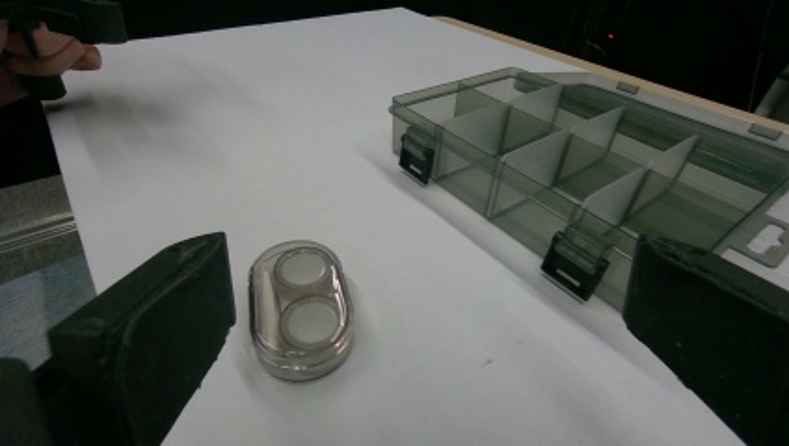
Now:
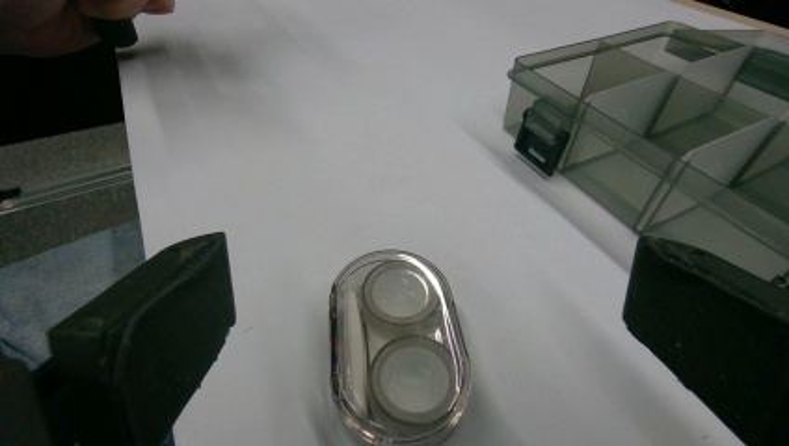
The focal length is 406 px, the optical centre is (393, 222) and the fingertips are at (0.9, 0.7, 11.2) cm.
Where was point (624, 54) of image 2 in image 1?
[475, 92]
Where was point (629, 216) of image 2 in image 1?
[482, 208]
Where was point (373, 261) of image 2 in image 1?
[282, 250]
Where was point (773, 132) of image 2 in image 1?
[568, 141]
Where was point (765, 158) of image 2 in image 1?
[571, 161]
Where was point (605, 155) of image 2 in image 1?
[467, 167]
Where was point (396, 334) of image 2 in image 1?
[299, 295]
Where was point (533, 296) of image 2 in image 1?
[409, 268]
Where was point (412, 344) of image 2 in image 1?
[310, 301]
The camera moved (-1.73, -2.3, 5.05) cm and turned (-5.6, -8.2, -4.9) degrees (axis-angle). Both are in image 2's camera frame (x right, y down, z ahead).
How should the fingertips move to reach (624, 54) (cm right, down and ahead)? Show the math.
In image 1: (475, 92)
Lens distortion: small
Without the rotation = (475, 92) rotated by (5.6, 8.2, 4.9) degrees = (556, 51)
Parallax in x = 556 - 624 = -68 px
Pixels from centre = 556 - 393 = 163 px
Depth = (focal length * move right - pixels from centre * move ahead) / parallax = (406 * (-1.73) - 163 * 5.05) / (-68) = (-702.38 - 823.15) / (-68) = -1525.53 / (-68) = 22.4 cm
Right of the camera: about 12.9 cm
Down from the camera: about -9.4 cm
Offset = (right, down, depth) - fingertips = (12.9, -9.4, 22.4) - (0.9, 0.7, 11.2) = (12.0, -10.1, 11.2) cm
Would the fingertips close on that exact spot? no
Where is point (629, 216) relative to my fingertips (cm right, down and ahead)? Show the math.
In image 1: (482, 208)
Lens distortion: small
Without the rotation = (482, 208) rotated by (5.6, 8.2, 4.9) degrees = (549, 177)
Parallax in x = 549 - 629 = -80 px
Pixels from centre = 549 - 393 = 156 px
Depth = (focal length * move right - pixels from centre * move ahead) / parallax = (406 * (-1.73) - 156 * 5.05) / (-80) = (-702.38 - 787.8) / (-80) = -1490.18 / (-80) = 18.6 cm
Right of the camera = (x - centre x) * depth / focal length = (629 - 393) * 18.6 / 406 = 10.8 cm
Down from the camera = (y - centre y) * depth / focal length = (216 - 222) * 18.6 / 406 = -0.3 cm
Offset = (right, down, depth) - fingertips = (10.8, -0.3, 18.6) - (0.9, 0.7, 11.2) = (9.9, -1.0, 7.4) cm
Would the fingertips close on that exact spot? no
